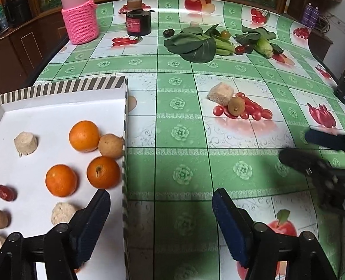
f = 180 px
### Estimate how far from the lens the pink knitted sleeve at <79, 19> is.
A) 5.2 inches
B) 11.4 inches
B)

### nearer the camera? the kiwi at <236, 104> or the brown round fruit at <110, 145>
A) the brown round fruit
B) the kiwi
A)

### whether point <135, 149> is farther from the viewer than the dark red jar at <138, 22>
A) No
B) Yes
A)

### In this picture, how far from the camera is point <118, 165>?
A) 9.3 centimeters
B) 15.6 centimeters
B)

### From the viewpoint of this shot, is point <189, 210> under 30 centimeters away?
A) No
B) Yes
B)

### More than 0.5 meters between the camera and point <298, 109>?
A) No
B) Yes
A)

